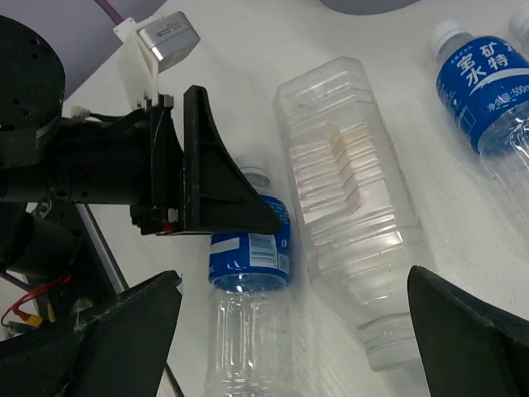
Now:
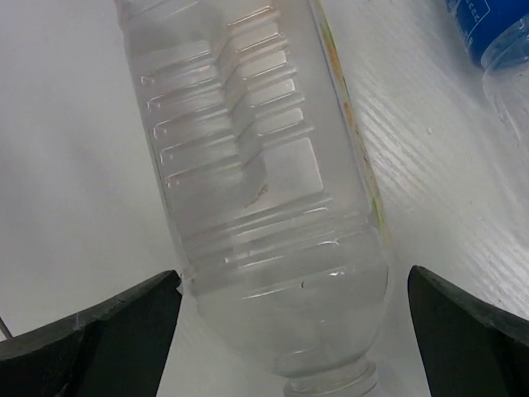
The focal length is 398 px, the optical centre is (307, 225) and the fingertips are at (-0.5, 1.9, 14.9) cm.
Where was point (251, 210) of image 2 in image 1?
[351, 217]
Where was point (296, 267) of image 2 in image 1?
[376, 244]
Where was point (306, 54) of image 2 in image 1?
[380, 144]
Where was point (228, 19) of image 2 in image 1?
[340, 129]
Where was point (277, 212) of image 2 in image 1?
[365, 217]
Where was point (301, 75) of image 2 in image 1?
[378, 152]
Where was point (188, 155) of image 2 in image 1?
[315, 195]
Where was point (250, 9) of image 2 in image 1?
[352, 124]
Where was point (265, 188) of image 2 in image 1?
[359, 205]
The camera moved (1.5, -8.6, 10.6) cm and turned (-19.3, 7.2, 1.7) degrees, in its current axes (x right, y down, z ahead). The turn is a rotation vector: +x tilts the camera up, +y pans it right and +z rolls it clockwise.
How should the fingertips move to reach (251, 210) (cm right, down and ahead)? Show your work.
Same point in image 1: (351, 217)
Lens distortion: small
Corrected for the turn = (351, 217) rotated by (19.3, -7.2, -1.7) degrees = (299, 76)
Shift in y = 76 − 210 = -134 px
Pixels from centre = 76 − 225 = -149 px
Depth = (focal length × move down − pixels from centre × move ahead) / shift = (398 × (-8.6) − (-149) × 10.6) / (-134) = (-3422.8 − (-1579.4)) / (-134) = -1843.4 / (-134) = 13.8 cm
Right of the camera = (x − centre x) × depth / focal length = (251 − 307) × 13.8 / 398 = -1.9 cm
Down from the camera = (y − centre y) × depth / focal length = (210 − 225) × 13.8 / 398 = -0.5 cm
From the fingertips = (right, down, depth) − fingertips = (-1.9, -0.5, 13.8) − (-0.5, 1.9, 14.9) = (-1.4, -2.4, -1.1) cm
Is that point where the fingertips would close? no
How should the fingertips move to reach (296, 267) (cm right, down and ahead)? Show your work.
Same point in image 1: (376, 244)
Lens distortion: small
Corrected for the turn = (376, 244) rotated by (19.3, -7.2, -1.7) degrees = (325, 106)
Shift in y = 106 − 267 = -161 px
Pixels from centre = 106 − 225 = -119 px
Depth = (focal length × move down − pixels from centre × move ahead) / shift = (398 × (-8.6) − (-119) × 10.6) / (-161) = (-3422.8 − (-1261.4)) / (-161) = -2161.4 / (-161) = 13.4 cm
Right of the camera = (x − centre x) × depth / focal length = (296 − 307) × 13.4 / 398 = -0.4 cm
Down from the camera = (y − centre y) × depth / focal length = (267 − 225) × 13.4 / 398 = 1.4 cm
From the fingertips = (right, down, depth) − fingertips = (-0.4, 1.4, 13.4) − (-0.5, 1.9, 14.9) = (0.1, -0.5, -1.5) cm
Is that point where the fingertips would close? maybe
